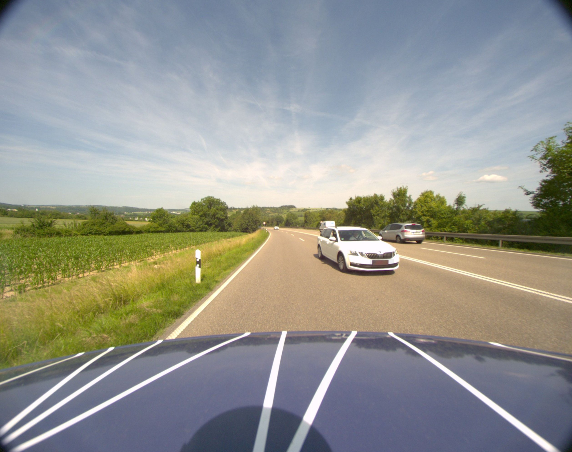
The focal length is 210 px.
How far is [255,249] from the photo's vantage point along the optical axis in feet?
47.7

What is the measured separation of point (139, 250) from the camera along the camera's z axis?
16746 millimetres

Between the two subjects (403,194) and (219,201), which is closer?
(403,194)

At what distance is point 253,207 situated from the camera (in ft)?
247

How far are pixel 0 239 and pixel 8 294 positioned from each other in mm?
27254

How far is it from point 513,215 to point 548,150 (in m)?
5.45

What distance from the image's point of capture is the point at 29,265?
1061 cm

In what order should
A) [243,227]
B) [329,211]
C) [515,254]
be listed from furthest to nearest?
[243,227] → [329,211] → [515,254]

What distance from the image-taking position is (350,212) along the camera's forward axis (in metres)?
44.9

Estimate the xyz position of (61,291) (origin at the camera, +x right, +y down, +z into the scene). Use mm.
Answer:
(-8590, 2486, 7831)

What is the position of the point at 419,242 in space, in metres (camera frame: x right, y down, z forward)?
(8.97, 1.10, 13.98)

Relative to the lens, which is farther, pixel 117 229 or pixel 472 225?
pixel 117 229

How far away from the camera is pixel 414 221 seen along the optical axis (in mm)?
25711

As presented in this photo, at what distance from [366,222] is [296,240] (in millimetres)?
19741

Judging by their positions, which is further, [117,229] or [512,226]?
[117,229]

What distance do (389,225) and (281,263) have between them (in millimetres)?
29192

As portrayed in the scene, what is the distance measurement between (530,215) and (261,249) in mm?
19469

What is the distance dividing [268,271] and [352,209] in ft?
120

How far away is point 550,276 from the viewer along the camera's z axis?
250 inches

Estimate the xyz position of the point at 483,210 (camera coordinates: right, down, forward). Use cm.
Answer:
(1584, -122, 1669)

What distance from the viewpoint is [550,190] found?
11.9m

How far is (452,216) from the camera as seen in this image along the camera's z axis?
67.4ft

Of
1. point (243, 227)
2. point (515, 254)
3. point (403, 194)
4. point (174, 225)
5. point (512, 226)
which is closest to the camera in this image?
point (515, 254)
